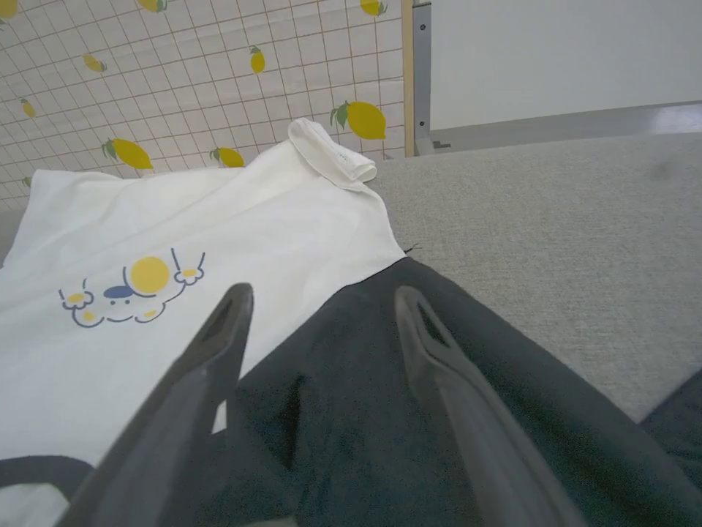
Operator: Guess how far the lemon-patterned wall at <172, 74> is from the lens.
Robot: 28.0 inches
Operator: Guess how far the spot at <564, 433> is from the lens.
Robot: 5.6 inches
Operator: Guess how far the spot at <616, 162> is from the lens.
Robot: 11.2 inches
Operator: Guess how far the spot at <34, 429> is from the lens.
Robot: 6.2 inches
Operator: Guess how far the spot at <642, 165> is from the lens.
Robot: 10.9 inches
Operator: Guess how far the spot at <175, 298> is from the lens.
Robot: 8.4 inches
